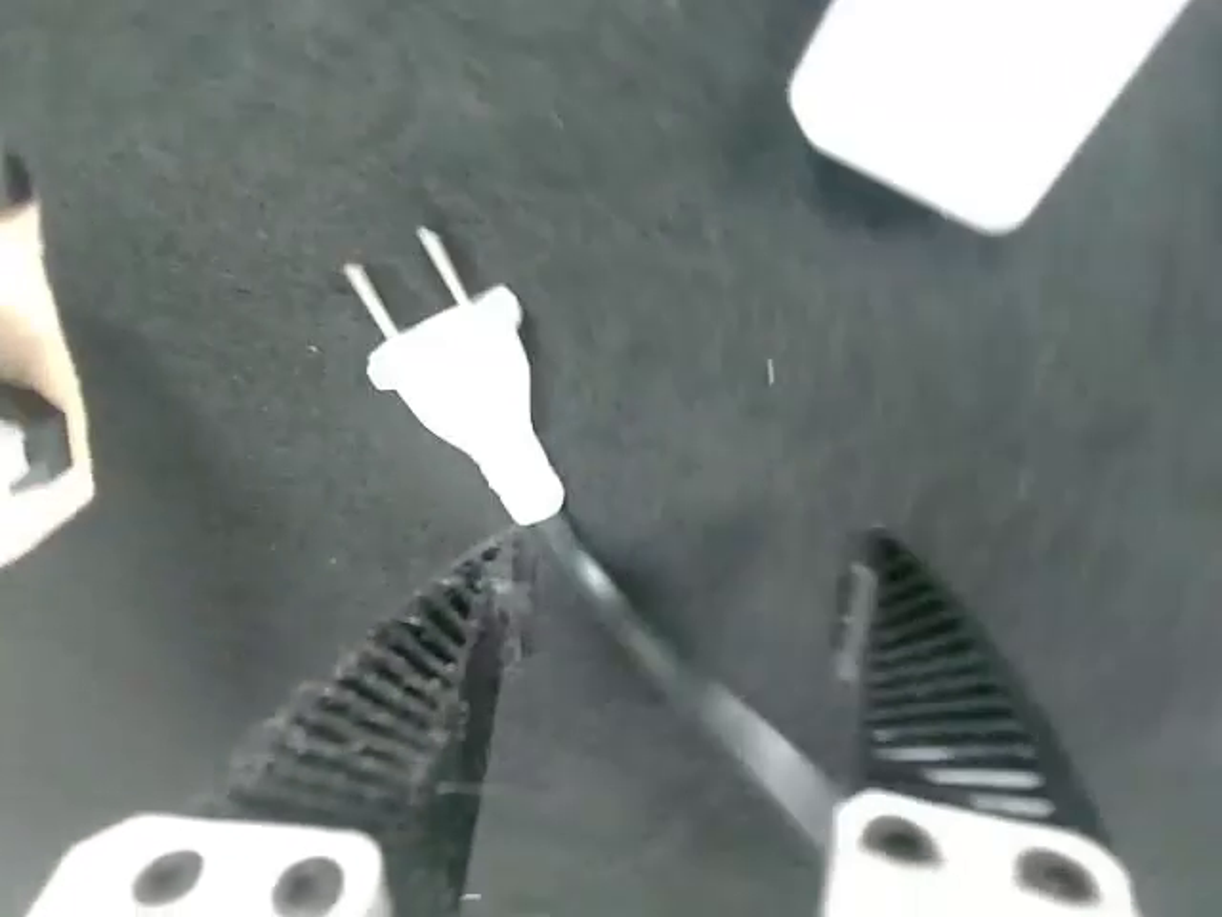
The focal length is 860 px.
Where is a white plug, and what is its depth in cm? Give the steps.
Pixel: (455, 367)
Opposite edges: (400, 394), (528, 364)
Size in pixels = √((528 - 400)² + (394 - 364)²) = 131 px
Physical size ≈ 2.4 cm
Distance from the camera = focal length · physical size / size in pixels = 860 · 2.4 / 131 = 15.8 cm
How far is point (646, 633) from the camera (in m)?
0.171
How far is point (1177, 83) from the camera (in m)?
0.120
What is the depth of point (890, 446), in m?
0.148
